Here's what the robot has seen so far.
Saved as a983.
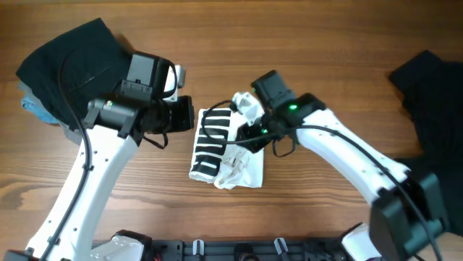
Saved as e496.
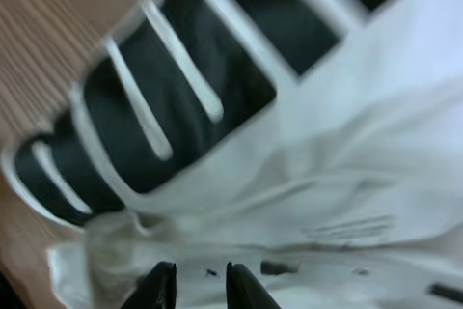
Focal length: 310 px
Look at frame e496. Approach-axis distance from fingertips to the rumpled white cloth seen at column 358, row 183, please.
4 cm
